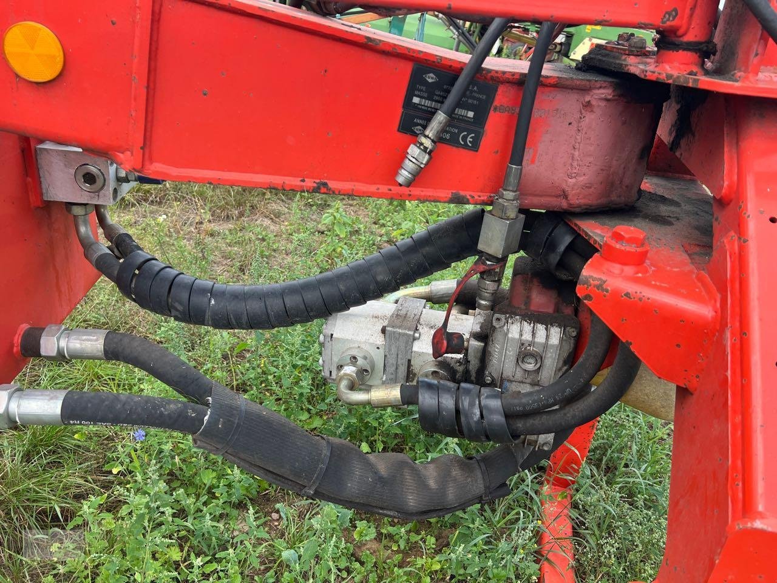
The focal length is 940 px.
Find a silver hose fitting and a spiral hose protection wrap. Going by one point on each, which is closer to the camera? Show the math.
Silver hose fitting: at (421, 150), depth ~ 88.5 cm
Spiral hose protection wrap: at (297, 293), depth ~ 113.1 cm
Compare the depths: 88.5 < 113.1
Answer: silver hose fitting
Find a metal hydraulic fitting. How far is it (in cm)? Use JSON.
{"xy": [78, 175], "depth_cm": 105.8}
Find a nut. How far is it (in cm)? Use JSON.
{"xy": [500, 235], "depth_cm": 94.4}
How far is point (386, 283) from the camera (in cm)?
111.8
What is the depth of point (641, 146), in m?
0.94
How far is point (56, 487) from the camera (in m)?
1.22
